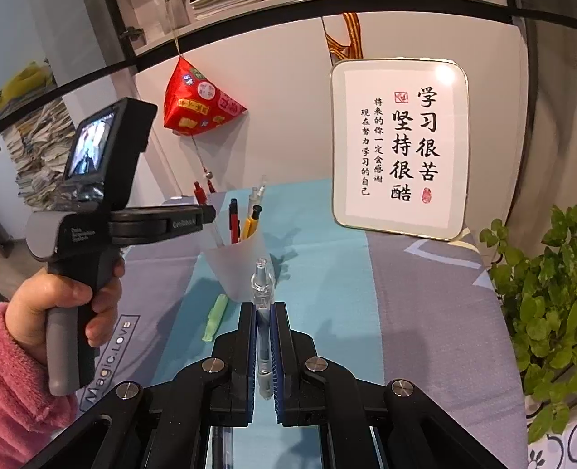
> So is the spot at x=312, y=387 further from the camera than 3.3 centimetres, would you say?
Options: Yes | No
Yes
> So is the spot at x=465, y=305 further from the camera than 53 centimetres, would you say?
Options: Yes | No
No
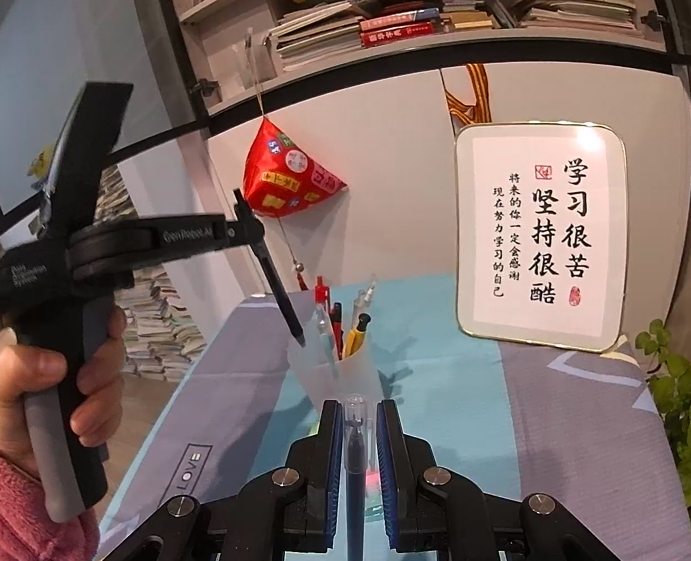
> So is the spot at x=410, y=356 further from the camera than 90 centimetres, would you say?
Options: Yes | No
No
> So is the spot at x=282, y=373 further from the camera than 100 centimetres, would you say?
Options: Yes | No
No
